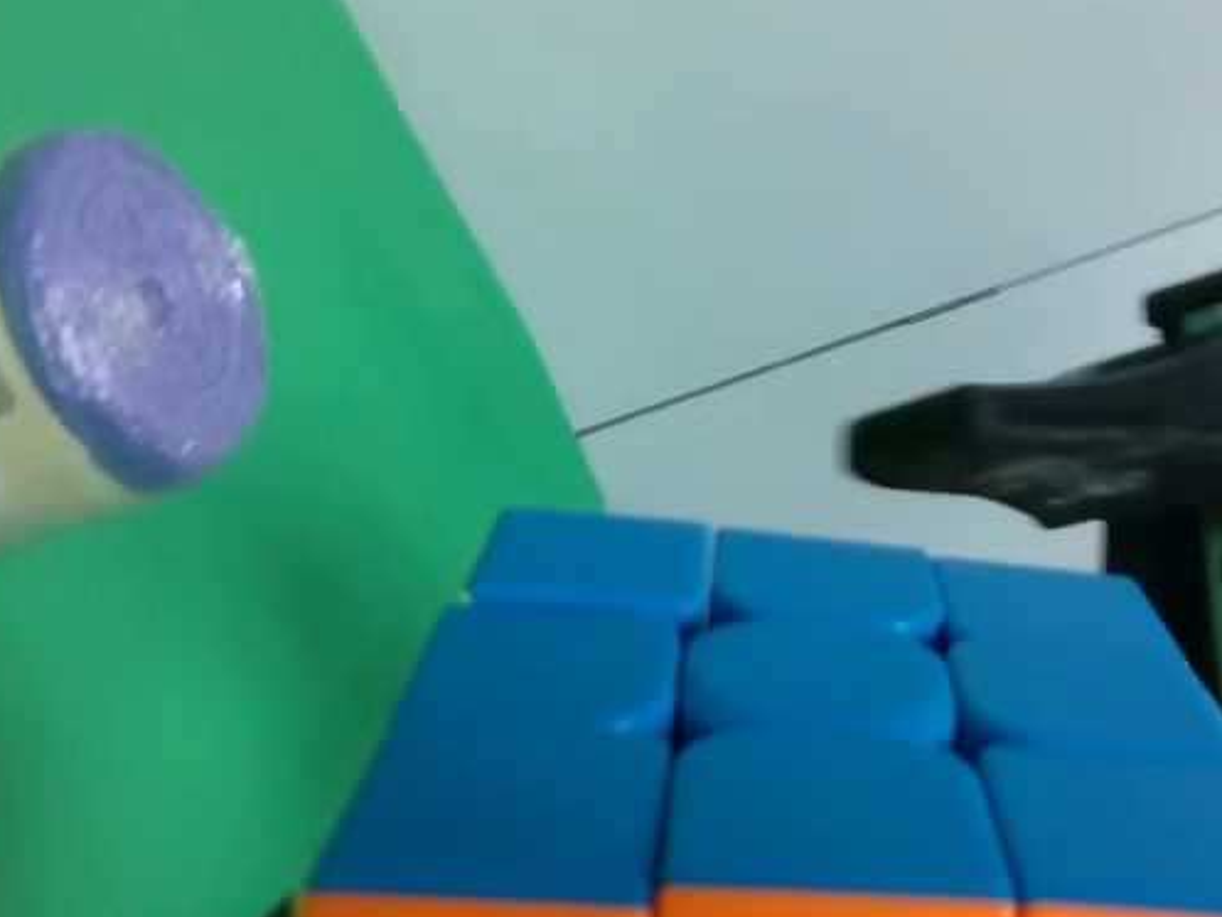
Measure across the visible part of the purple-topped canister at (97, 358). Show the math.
Actual size ≈ 6.5 cm
Edges: (97, 131), (97, 510)
Apparent size = 510 − 131 = 379 px
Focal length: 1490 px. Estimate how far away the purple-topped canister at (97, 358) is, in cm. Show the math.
Distance = focal length × actual size / apparent size = 1490 × 6.5 / 379 = 25.6 cm
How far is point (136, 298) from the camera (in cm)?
26.1
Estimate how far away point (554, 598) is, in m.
0.106
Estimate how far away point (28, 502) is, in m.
0.261
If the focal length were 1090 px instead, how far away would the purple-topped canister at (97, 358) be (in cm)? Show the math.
Distance = focal length × actual size / apparent size = 1090 × 6.5 / 379 = 18.7 cm
